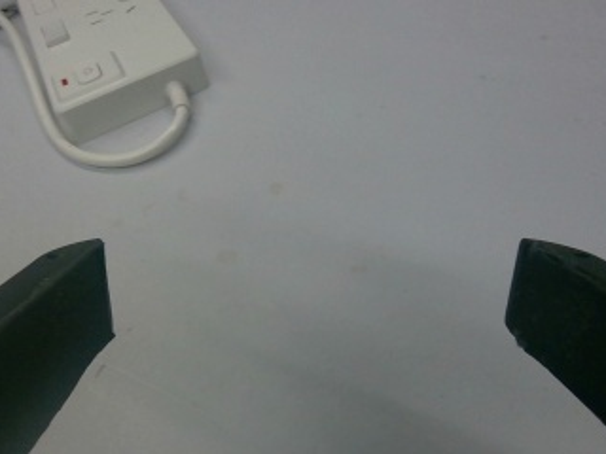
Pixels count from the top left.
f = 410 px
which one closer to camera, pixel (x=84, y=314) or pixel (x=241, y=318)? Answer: Pixel (x=84, y=314)
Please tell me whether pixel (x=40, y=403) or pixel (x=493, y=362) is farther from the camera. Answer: Pixel (x=493, y=362)
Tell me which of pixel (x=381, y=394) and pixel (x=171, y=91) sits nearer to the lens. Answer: Pixel (x=381, y=394)
